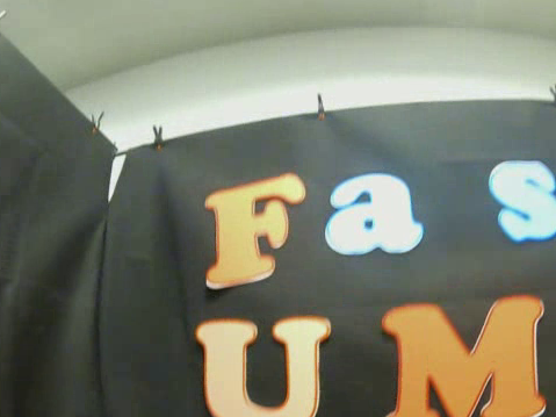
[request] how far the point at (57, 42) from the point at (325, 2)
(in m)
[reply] The vector from the point at (57, 42) to the point at (325, 2) has a length of 2.10 metres.
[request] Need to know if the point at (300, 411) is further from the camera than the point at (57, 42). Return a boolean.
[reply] False
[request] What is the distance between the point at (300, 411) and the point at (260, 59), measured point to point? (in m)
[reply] As the crow flies, the point at (300, 411) to the point at (260, 59) is 2.62 metres.
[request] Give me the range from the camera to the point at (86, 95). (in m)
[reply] The camera sees the point at (86, 95) at a depth of 3.03 metres.
